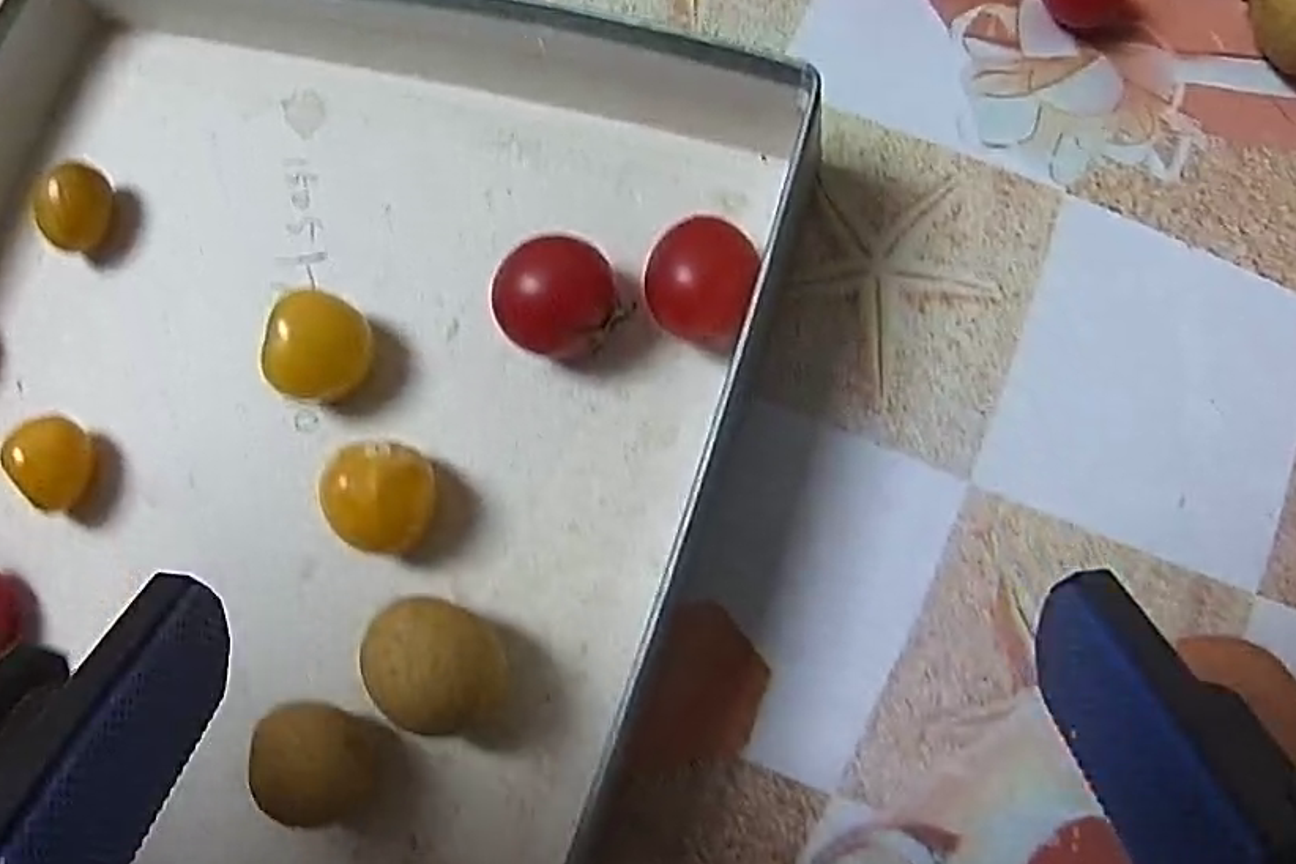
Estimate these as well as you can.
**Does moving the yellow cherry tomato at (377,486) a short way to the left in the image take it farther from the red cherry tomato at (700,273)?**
yes

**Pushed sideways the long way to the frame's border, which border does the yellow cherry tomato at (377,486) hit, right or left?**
right

